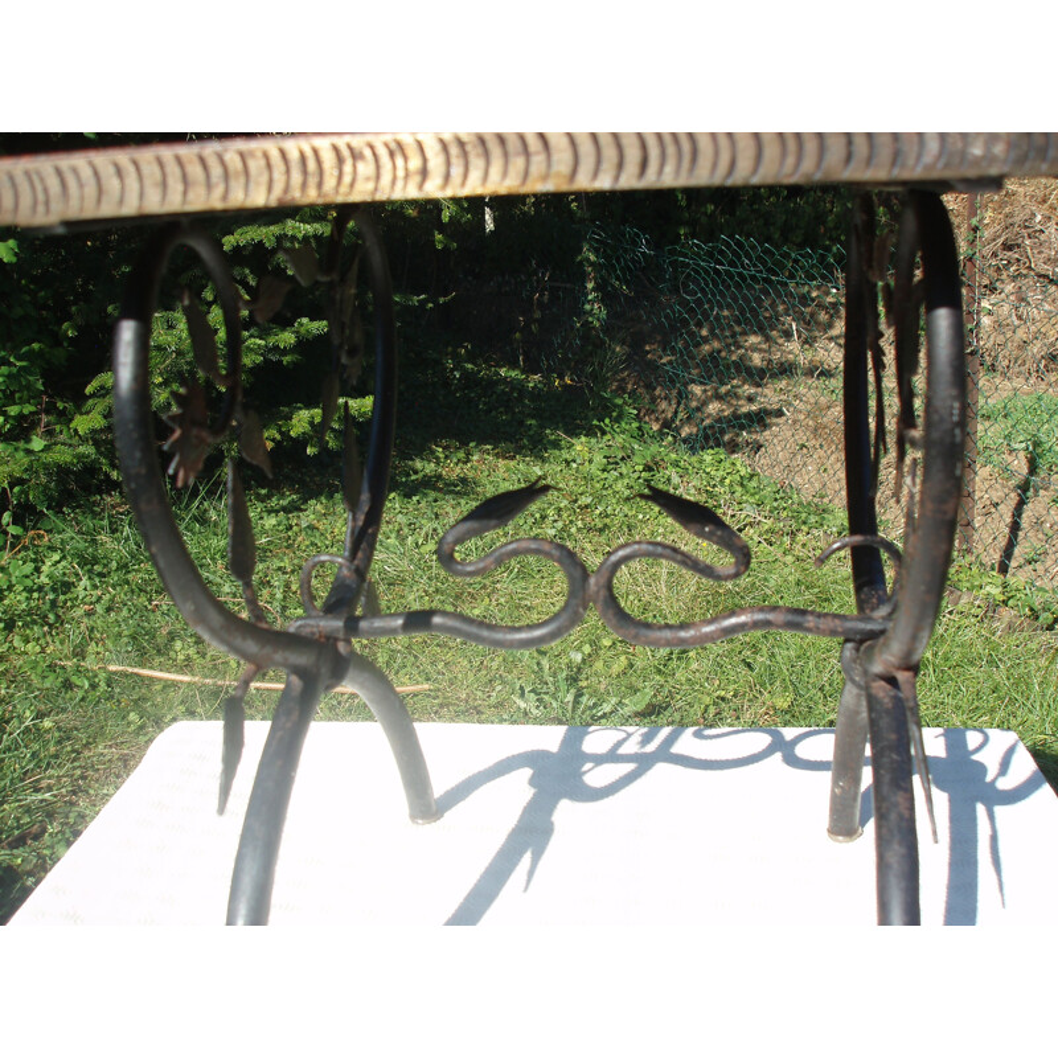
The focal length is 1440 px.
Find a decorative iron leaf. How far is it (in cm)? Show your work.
Position in the image: (240, 529)
Edges: (232, 459), (245, 583)
Size in the image = sqrt((245 - 232)**2 + (583 - 459)**2) = 125 px
Real size ~ 9.0 cm
Depth = focal length * real size / size in the image = 1440 * 9.0 / 125 = 103.7 cm
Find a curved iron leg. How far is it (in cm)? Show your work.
Position in the image: (270, 806)
Edges: (241, 925), (299, 679)
Size in the image = sqrt((299 - 241)**2 + (925 - 679)**2) = 253 px
Real size ~ 17.2 cm
Depth = focal length * real size / size in the image = 1440 * 17.2 / 253 = 97.9 cm
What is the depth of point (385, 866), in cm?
121.2
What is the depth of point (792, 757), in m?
1.348
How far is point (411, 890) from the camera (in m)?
1.183
